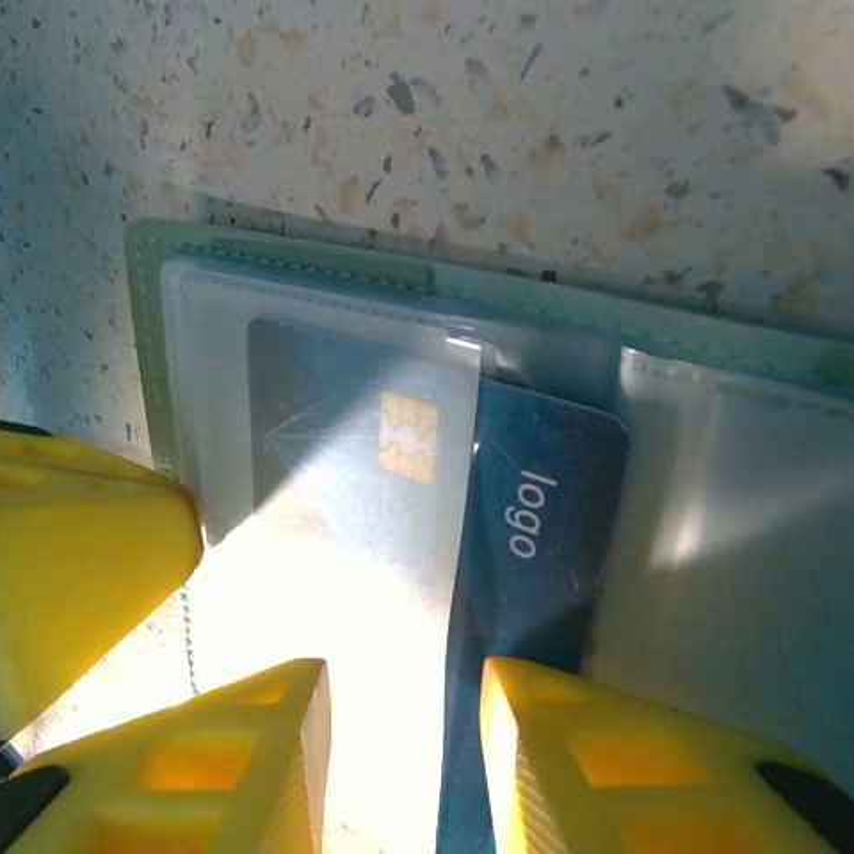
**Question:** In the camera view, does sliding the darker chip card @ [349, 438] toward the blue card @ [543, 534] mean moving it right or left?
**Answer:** right

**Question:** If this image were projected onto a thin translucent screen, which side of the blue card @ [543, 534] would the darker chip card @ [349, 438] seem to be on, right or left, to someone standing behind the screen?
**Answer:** right

